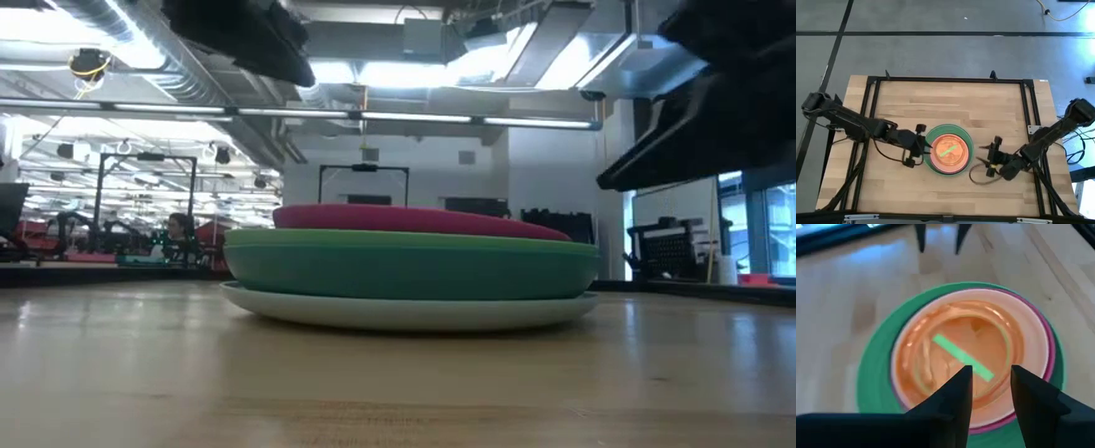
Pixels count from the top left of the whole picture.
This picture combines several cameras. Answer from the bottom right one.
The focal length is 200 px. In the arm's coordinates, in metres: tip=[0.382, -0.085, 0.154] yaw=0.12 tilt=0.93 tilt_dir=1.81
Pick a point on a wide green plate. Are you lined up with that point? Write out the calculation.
Wide green plate: pixel (874, 379)
Where the gripper would land, going straight down: (998, 413)
Error right in the image: about -0.155 m
Error up in the image: about 0.049 m
Image right, in the arm's axes = (cos(yaw), sin(yaw)) = (cos(0.12), sin(0.12)) = (0.993, 0.120)
Image up, in the arm's axes = (-sin(yaw), cos(yaw)) = (-0.120, 0.993)
Move = error right * image right + error up * image up = -0.155 * (0.993, 0.120) + 0.049 * (-0.120, 0.993) = (-0.160, 0.030) m
New position = tip + move = (0.382, -0.085) + (-0.160, 0.030) = (0.222, -0.055) m
Distance to move = sqrt((-0.160)^2 + 0.030^2) = 0.163 m
Lined up (within 0.02 m)? 0.163 >= 0.02, so no
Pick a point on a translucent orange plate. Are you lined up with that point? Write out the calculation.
Translucent orange plate: pixel (920, 368)
Where the gripper would land, going straight down: (998, 413)
Error right in the image: about -0.092 m
Error up in the image: about 0.057 m
Image right, in the arm's axes = (cos(yaw), sin(yaw)) = (cos(0.12), sin(0.12)) = (0.993, 0.120)
Image up, in the arm's axes = (-sin(yaw), cos(yaw)) = (-0.120, 0.993)
Move = error right * image right + error up * image up = -0.092 * (0.993, 0.120) + 0.057 * (-0.120, 0.993) = (-0.098, 0.046) m
New position = tip + move = (0.382, -0.085) + (-0.098, 0.046) = (0.284, -0.039) m
Distance to move = sqrt((-0.098)^2 + 0.046^2) = 0.108 m
Lined up (within 0.02 m)? 0.108 >= 0.02, so no
